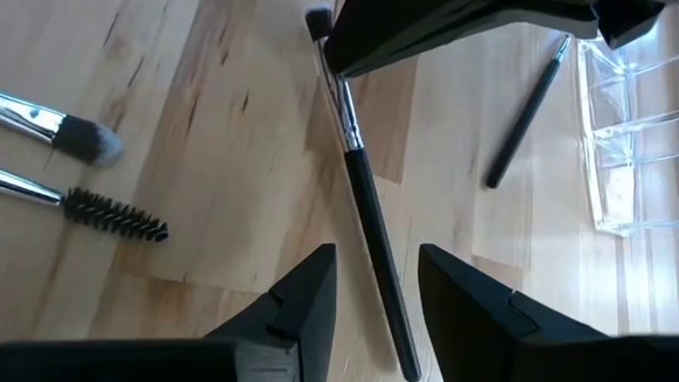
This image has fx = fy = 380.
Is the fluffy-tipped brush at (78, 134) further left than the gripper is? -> Yes.
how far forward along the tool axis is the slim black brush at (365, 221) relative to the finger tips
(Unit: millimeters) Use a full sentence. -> The forward offset of the slim black brush at (365, 221) from the gripper's fingertips along the gripper's axis is 24mm.
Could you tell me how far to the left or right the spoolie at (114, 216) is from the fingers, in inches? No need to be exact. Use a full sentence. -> The sideways correction needed to align the end effector with the spoolie at (114, 216) is 3in left.
